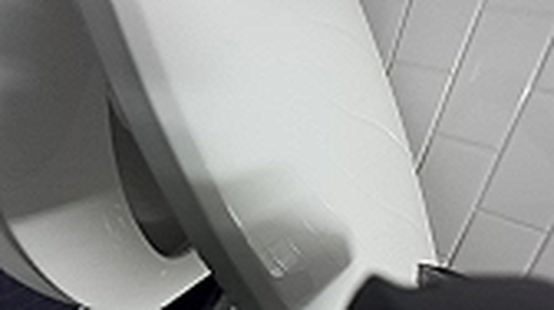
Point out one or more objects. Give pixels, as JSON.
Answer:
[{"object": "lid", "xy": [272, 123]}]

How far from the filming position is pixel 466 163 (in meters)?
0.370
